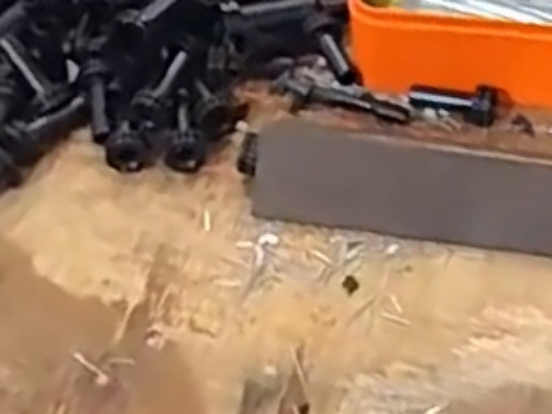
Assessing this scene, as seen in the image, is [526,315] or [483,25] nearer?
[526,315]

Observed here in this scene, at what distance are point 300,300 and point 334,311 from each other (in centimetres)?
1.4

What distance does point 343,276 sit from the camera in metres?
0.440

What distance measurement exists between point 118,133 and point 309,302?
0.112 meters

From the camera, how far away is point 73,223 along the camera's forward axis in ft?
1.539

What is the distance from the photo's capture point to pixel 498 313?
423 millimetres

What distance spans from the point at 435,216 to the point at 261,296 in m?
0.077

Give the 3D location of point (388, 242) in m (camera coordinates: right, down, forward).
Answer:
(0.046, 0.015, 0.447)

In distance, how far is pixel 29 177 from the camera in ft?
1.586

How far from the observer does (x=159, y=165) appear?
18.77 inches

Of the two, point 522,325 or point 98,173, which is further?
point 98,173

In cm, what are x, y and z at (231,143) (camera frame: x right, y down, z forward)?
(-1.9, -2.8, 48.6)

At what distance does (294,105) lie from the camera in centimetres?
49.3

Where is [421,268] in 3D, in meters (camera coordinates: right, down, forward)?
(0.058, 0.025, 0.438)

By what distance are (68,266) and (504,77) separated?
0.199 m

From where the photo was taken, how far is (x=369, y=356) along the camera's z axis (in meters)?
0.418

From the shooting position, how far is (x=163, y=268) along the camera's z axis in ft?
1.477

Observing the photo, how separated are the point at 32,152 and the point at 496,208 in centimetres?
19.7

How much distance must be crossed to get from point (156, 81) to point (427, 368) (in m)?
0.178

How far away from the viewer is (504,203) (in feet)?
1.425

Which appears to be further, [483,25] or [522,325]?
[483,25]
